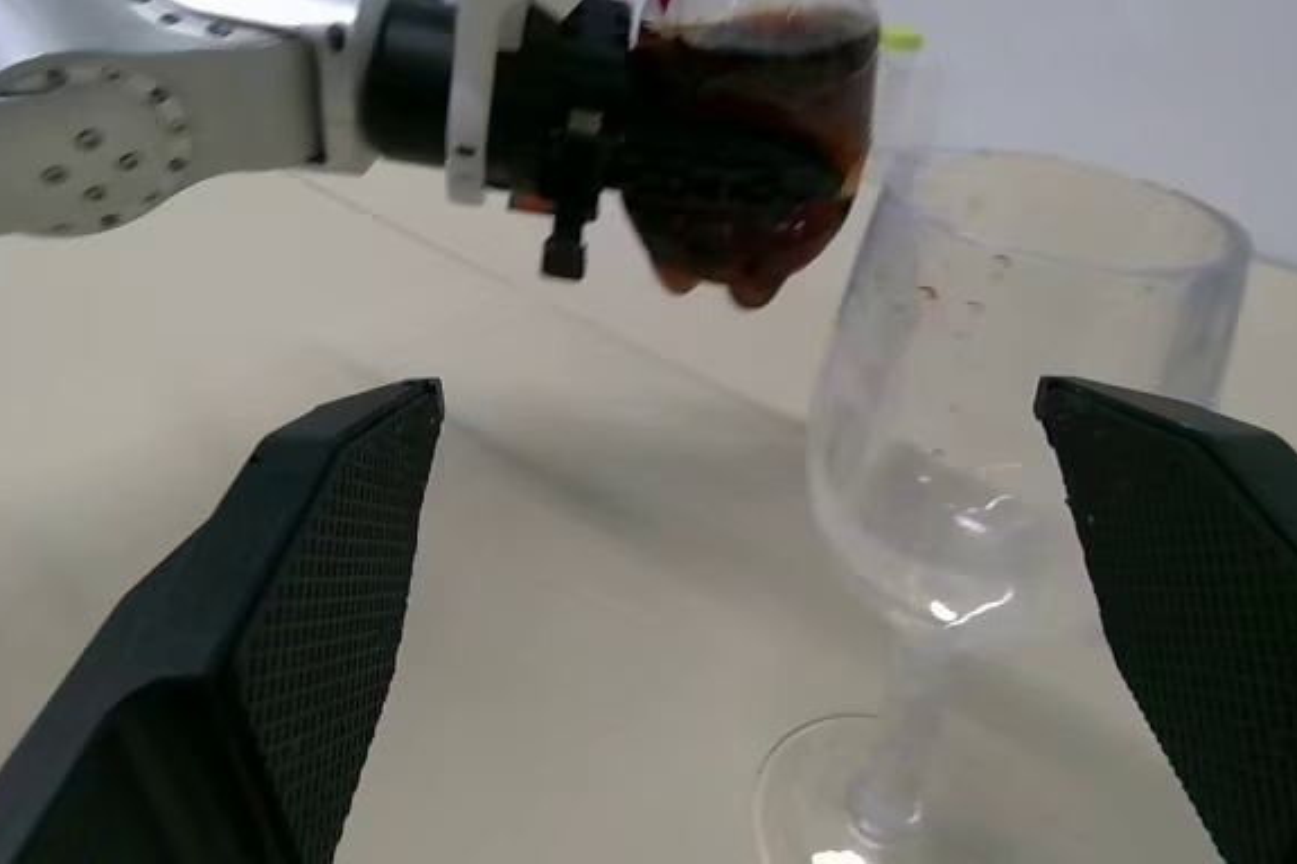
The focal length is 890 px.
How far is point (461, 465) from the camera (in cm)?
36.1
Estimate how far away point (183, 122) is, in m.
0.239
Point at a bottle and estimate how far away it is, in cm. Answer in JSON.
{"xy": [759, 28], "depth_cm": 22.7}
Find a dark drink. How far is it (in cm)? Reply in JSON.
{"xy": [783, 73], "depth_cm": 23.2}
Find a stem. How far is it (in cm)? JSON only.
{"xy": [883, 801], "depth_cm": 24.1}
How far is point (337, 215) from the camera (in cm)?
57.0
